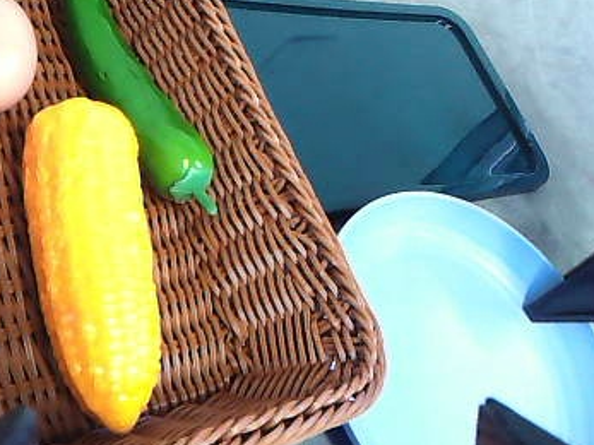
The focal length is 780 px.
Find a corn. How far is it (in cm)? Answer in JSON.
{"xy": [81, 168], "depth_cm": 30.5}
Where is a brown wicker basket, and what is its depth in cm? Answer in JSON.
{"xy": [271, 334], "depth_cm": 34.8}
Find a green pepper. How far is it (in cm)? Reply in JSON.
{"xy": [175, 158], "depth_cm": 34.7}
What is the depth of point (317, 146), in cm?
46.8
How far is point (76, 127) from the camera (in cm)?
31.3
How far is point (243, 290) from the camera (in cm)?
35.6
